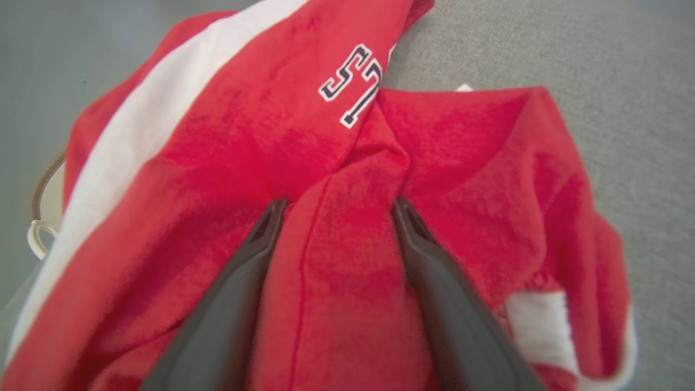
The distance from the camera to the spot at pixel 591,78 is 4 inches.
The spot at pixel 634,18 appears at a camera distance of 5 inches.
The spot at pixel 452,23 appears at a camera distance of 5 inches.
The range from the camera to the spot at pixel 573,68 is 4 inches.
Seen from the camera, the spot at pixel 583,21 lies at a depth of 5 inches.
